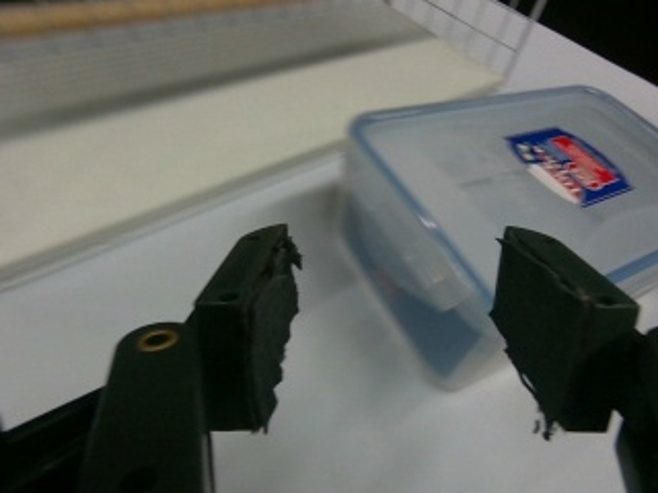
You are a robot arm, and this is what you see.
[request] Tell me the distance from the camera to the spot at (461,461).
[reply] ~177 millimetres
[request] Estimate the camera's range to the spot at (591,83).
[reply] ~441 millimetres
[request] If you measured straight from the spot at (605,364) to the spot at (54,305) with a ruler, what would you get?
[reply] ~205 millimetres
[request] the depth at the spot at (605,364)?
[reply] ~71 millimetres
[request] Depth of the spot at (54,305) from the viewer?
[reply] ~196 millimetres
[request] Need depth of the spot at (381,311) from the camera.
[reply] ~219 millimetres
